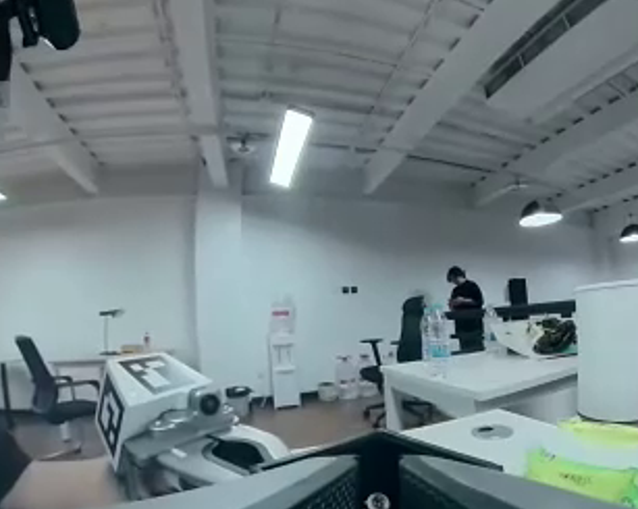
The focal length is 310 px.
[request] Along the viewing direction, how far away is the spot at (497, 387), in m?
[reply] 0.662 m
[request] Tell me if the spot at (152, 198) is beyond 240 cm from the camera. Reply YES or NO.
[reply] YES
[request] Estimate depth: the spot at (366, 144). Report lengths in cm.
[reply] 373.3 cm
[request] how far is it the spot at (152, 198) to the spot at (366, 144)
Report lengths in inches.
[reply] 109.6 in
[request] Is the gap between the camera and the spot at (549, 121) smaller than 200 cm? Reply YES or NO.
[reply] NO
